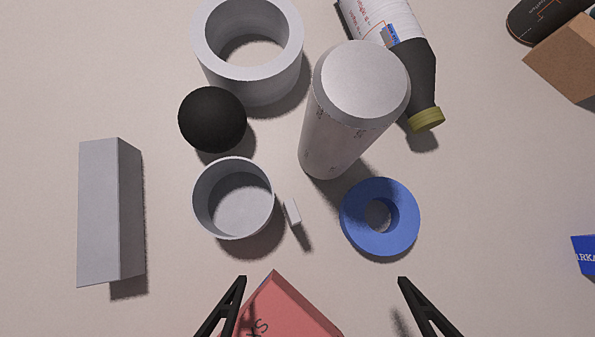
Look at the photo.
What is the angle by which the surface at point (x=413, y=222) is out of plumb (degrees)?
Approx. 90 degrees
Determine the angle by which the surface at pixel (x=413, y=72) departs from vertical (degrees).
Approx. 60 degrees
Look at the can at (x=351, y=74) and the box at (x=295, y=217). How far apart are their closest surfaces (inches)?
Approx. 1.3 inches
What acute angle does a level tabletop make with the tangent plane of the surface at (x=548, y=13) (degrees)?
Approx. 90 degrees
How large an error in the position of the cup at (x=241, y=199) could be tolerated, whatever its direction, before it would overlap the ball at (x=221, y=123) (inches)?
Approx. 0.5 inches
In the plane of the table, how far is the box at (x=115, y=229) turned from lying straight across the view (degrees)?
Approx. 80 degrees
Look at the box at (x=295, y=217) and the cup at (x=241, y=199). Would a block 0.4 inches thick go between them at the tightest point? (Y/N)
N
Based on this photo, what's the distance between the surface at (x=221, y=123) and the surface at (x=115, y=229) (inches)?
Approx. 4.5 inches
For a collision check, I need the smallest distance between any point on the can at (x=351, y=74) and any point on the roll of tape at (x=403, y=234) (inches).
Approx. 0.6 inches
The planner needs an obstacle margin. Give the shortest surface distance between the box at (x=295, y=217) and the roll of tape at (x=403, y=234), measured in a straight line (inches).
Approx. 1.6 inches
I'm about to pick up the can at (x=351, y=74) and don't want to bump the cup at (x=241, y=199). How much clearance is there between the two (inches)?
Approx. 1.4 inches
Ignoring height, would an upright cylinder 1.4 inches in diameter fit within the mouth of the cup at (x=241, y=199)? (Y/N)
Y
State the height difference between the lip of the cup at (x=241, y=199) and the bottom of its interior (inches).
Approx. 1.7 inches
